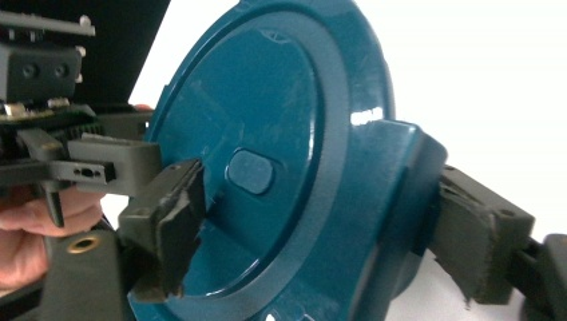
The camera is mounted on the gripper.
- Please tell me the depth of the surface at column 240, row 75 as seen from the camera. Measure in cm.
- Approx. 9.9 cm
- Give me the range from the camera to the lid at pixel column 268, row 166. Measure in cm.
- Approx. 8.7 cm
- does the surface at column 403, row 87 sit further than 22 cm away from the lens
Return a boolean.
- False
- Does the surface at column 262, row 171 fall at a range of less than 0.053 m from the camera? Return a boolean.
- False
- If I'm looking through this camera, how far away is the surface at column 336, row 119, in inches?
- Approx. 2.9 in
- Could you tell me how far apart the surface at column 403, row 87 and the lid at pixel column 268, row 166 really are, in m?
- Approx. 0.096 m
